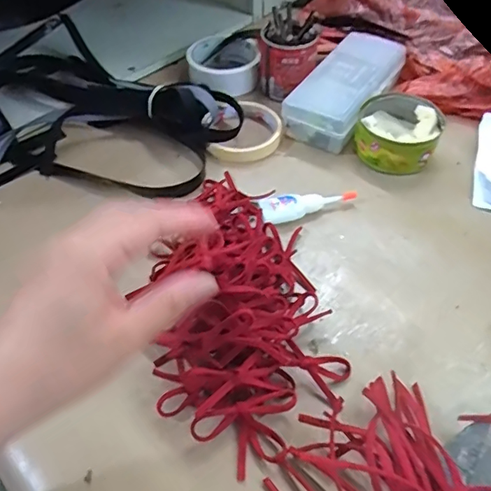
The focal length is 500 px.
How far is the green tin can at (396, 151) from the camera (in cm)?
51.9
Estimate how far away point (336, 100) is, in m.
0.540
